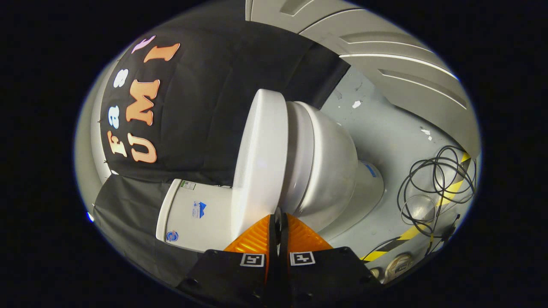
<question>Could you estimate how far the tank located at [192, 214] is from the camera?</question>
<answer>42.8 cm, roughly.</answer>
<question>Tell me how far into the scene the grey floor located at [394, 132] sits, measured from the camera.</question>
<answer>Approximately 37.8 cm.</answer>
<question>In this picture, how far from the camera is pixel [171, 156]?</question>
<answer>Maybe 102.8 cm.</answer>
<question>For this photo, is pixel [229, 138] or pixel [299, 64] closer to the camera?</question>
<answer>Pixel [299, 64] is closest.</answer>
<question>Tell me which of pixel [320, 62] and pixel [168, 183] sits nearer to the lens.</question>
<answer>Pretty sure it's pixel [320, 62].</answer>
<question>Estimate the camera's range to pixel [227, 173].</question>
<answer>131.7 cm from the camera.</answer>
<question>Find the distance between pixel [224, 179] and the camera.</question>
<answer>Roughly 137.2 cm.</answer>
